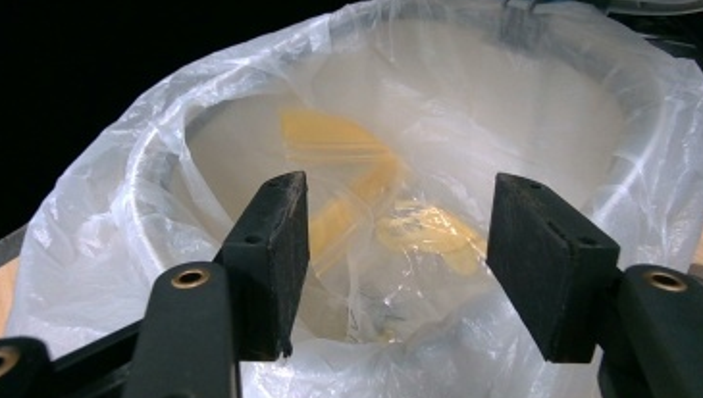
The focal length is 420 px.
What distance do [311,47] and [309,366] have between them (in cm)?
18.0

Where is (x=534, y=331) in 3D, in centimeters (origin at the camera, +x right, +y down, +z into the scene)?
(4.2, 3.1, 9.5)

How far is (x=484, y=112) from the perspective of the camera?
0.250 metres

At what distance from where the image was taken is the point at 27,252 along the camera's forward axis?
0.515 feet

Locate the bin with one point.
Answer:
(574,85)

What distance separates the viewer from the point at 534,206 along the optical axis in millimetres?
85

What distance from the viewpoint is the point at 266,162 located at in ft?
0.827

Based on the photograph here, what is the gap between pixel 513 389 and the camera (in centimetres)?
9.9

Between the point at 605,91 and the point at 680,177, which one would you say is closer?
the point at 680,177

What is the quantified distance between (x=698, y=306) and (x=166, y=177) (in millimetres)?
183

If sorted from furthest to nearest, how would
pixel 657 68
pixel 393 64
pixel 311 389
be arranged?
pixel 393 64, pixel 657 68, pixel 311 389

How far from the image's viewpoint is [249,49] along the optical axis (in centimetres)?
22.9

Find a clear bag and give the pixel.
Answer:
(103, 279)

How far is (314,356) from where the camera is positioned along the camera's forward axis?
0.368ft

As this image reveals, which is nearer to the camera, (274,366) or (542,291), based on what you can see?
(542,291)

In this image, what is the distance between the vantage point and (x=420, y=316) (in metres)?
0.236

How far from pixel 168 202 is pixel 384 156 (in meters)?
0.155

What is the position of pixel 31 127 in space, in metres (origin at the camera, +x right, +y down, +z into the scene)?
(-0.737, -0.165, 0.980)

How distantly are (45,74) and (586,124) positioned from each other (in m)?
1.033
